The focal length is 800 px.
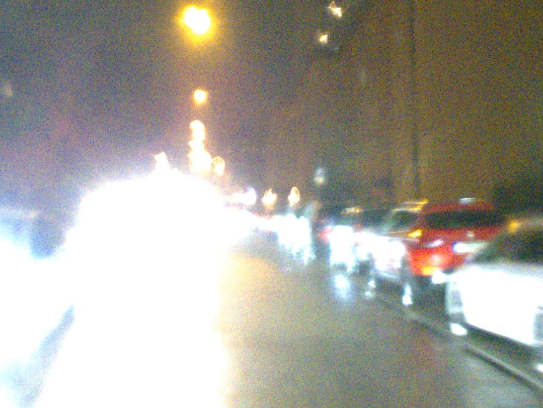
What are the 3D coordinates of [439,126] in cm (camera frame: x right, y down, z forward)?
(885, -390, 4238)

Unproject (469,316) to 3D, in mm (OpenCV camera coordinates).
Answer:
(2396, 1294, 9721)

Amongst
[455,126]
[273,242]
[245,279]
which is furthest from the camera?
[455,126]

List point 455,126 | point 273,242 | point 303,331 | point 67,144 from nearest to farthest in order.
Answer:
1. point 303,331
2. point 273,242
3. point 455,126
4. point 67,144

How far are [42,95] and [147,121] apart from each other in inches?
960

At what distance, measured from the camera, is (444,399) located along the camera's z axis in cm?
671

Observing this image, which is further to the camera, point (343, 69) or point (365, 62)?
point (343, 69)

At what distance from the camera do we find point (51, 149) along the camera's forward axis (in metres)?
51.8

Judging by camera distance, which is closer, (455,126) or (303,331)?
(303,331)

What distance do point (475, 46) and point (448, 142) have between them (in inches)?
198

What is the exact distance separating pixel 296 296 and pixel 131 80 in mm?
39655

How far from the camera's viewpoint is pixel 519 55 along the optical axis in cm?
4247

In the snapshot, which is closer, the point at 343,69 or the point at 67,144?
the point at 67,144

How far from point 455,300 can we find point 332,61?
233 ft

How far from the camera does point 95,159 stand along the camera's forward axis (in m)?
64.5

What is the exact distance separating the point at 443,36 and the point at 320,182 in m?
10.5

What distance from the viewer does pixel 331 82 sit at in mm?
79623

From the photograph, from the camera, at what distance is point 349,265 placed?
736 inches

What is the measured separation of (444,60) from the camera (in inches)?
1668

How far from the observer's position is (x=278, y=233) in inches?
1557

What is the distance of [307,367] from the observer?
7.82 metres

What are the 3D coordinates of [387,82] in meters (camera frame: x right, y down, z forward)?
(7.68, -7.64, 53.15)

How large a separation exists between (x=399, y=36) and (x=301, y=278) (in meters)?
35.3
